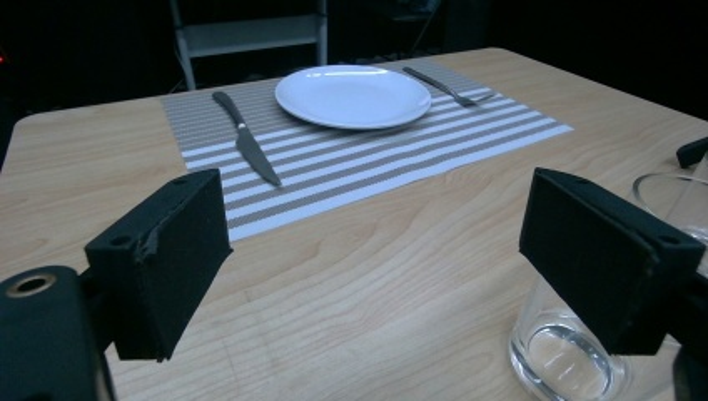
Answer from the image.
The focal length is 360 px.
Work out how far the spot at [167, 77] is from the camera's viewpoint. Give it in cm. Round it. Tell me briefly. The depth of the spot at [167, 77] is 189 cm.
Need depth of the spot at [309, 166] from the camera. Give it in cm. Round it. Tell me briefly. The spot at [309, 166] lies at roughly 36 cm from the camera.
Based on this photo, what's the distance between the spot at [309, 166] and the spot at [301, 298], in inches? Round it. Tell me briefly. The 3D distance between the spot at [309, 166] and the spot at [301, 298] comes to 6 in.
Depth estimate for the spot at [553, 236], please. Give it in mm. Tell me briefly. The spot at [553, 236] lies at roughly 89 mm from the camera.
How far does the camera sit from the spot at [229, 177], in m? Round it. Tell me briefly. The estimated depth of the spot at [229, 177] from the camera is 0.34 m.
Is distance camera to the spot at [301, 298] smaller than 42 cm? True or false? true
